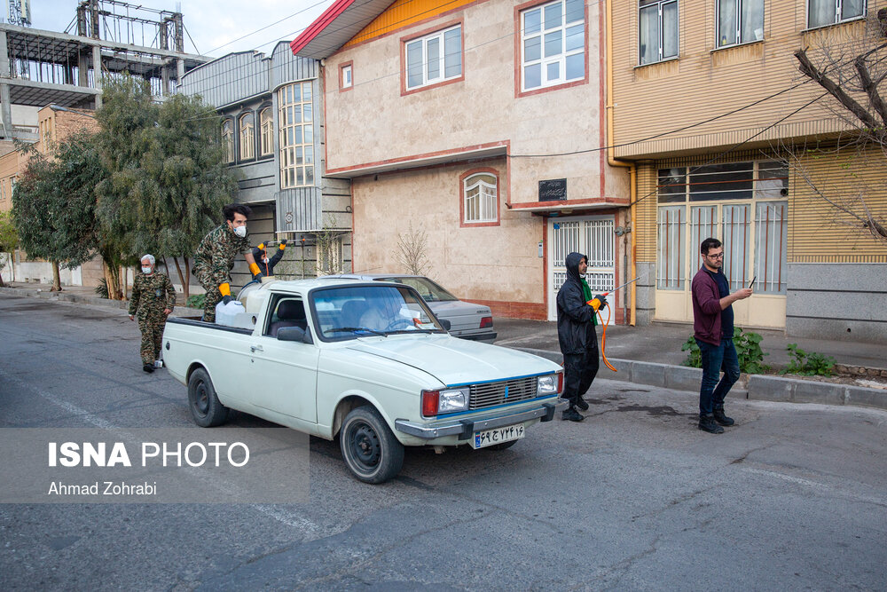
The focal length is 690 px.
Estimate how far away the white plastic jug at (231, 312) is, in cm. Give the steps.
Opposite edges: (215, 312), (245, 312)
Physical size ≈ 32.7 cm
Size in pixels = 245 - 215 = 30 px
Depth = focal length · physical size / size in pixels = 690 · 32.7 / 30 = 752.1 cm
